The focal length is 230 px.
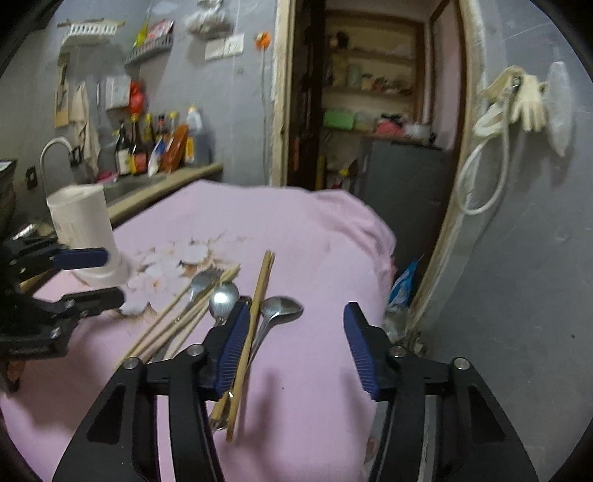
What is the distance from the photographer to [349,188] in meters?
1.778

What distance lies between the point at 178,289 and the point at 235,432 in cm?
18.3

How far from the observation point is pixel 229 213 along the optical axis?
42.4 centimetres

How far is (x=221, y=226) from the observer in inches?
14.98

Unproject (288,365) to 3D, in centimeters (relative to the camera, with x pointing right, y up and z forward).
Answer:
(-0.5, -9.8, 17.3)

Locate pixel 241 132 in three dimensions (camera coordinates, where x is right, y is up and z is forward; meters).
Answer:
(-0.204, 0.442, 0.778)

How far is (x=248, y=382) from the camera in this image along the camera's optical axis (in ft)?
0.518

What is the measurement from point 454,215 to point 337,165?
4.748ft

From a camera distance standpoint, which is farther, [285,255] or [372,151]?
[372,151]

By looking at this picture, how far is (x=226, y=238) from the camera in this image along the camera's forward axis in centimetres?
34.9

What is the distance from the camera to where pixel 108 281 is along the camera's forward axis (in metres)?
0.226

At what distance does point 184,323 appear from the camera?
20.4 cm

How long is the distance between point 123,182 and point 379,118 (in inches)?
75.85

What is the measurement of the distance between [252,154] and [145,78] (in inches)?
30.19

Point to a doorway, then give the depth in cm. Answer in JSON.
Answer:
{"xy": [371, 111], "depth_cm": 166.2}

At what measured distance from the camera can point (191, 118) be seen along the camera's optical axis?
717 millimetres

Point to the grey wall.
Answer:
(519, 260)

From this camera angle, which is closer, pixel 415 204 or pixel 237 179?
pixel 237 179

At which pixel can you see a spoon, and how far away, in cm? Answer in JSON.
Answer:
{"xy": [282, 310], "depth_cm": 21.1}

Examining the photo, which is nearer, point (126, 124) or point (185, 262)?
point (185, 262)
